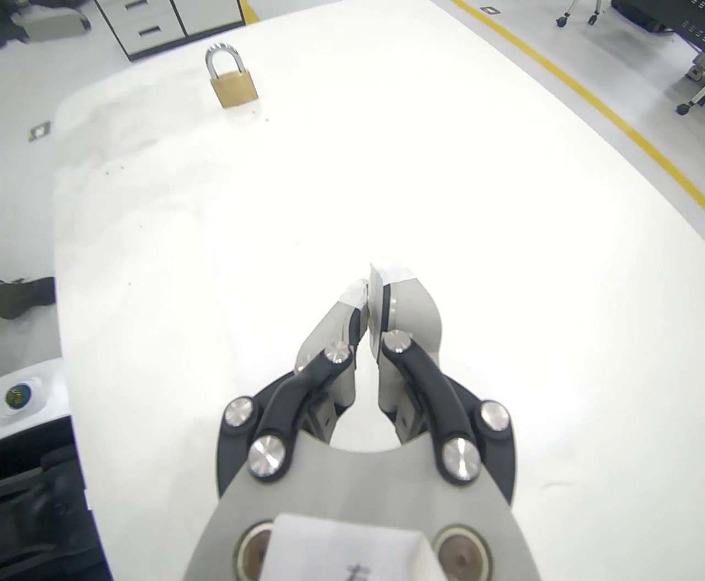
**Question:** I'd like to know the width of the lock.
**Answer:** 4.3 cm

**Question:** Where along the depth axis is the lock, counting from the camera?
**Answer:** 29.0 cm

